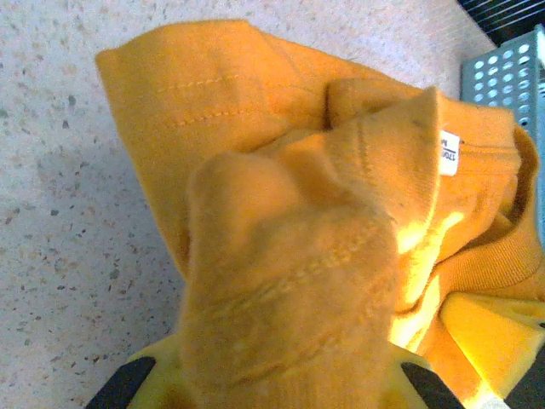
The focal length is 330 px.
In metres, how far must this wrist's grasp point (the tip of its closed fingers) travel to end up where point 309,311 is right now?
0.036

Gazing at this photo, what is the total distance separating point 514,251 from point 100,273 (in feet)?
0.611

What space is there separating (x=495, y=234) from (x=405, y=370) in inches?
4.54

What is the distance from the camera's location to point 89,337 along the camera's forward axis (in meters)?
0.150

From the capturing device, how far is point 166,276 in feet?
0.571

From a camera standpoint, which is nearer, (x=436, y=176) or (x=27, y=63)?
(x=436, y=176)

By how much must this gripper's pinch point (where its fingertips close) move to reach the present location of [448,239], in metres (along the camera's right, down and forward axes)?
(0.073, -0.019, 0.046)

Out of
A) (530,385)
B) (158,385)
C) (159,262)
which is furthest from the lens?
(159,262)

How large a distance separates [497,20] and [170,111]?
0.597m

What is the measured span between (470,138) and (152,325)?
0.172m

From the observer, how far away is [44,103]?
0.143m

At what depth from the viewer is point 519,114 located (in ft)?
1.191

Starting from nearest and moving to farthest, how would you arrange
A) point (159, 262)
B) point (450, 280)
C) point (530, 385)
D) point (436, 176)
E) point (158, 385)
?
point (158, 385), point (436, 176), point (530, 385), point (450, 280), point (159, 262)

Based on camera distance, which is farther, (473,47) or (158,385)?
(473,47)

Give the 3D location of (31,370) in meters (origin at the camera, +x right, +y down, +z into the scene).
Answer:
(-0.100, 0.069, 0.136)

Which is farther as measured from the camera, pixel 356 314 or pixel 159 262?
pixel 159 262

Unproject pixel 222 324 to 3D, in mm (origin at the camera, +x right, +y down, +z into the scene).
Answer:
(-9, 22, 60)

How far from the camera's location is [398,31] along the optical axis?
13.14 inches

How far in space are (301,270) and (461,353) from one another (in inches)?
5.08

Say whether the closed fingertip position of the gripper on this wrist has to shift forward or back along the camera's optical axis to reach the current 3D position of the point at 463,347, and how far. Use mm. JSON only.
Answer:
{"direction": "forward", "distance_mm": 47}

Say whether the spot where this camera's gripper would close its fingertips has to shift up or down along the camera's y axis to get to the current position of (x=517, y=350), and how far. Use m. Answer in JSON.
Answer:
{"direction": "down", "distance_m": 0.021}

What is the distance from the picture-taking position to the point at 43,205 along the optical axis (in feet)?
0.464

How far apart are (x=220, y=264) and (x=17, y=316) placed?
12.3cm

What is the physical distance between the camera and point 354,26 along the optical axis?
0.288m

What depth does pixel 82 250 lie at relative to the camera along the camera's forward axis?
150mm

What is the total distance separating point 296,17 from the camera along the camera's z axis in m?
0.243

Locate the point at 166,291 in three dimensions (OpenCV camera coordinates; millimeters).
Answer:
(-56, 46, 174)
